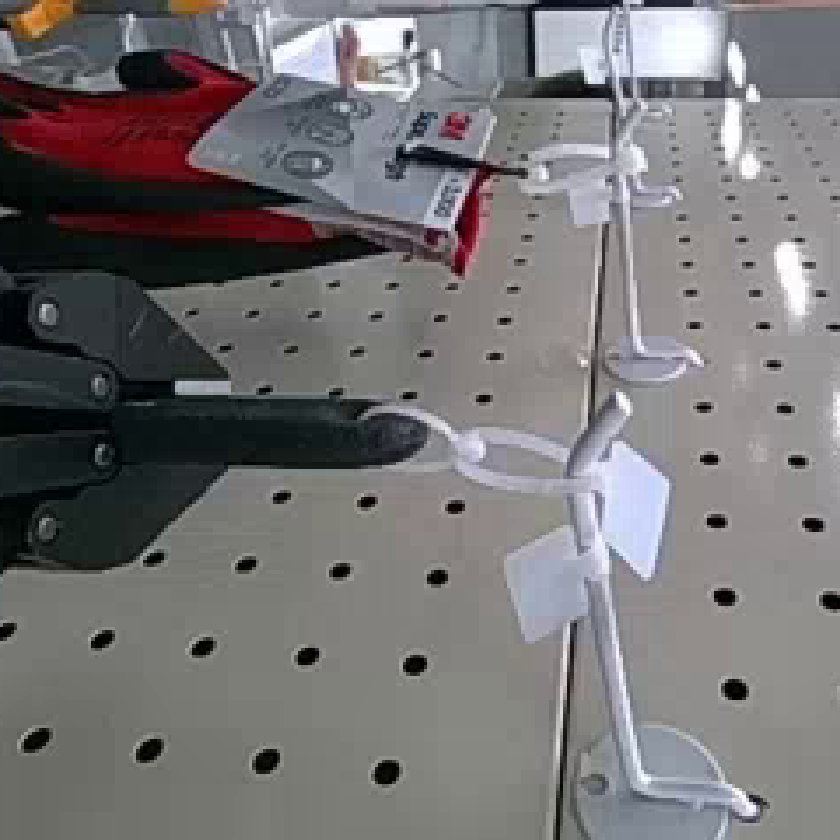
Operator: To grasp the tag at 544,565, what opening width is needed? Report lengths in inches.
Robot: Looks like 0.5 in.
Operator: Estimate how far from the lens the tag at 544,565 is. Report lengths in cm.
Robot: The depth is 12.1 cm.
